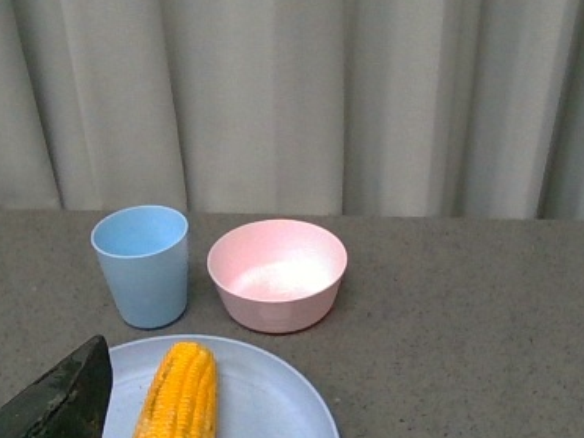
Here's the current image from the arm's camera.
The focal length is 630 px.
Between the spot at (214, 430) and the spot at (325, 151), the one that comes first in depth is the spot at (214, 430).
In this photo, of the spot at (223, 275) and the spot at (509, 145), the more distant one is the spot at (509, 145).
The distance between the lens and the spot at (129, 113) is 63.1 cm.
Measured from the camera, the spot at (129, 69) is 60.4 cm away.
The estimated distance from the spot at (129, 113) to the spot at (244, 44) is 13.8 cm.
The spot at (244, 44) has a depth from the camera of 59.3 cm.
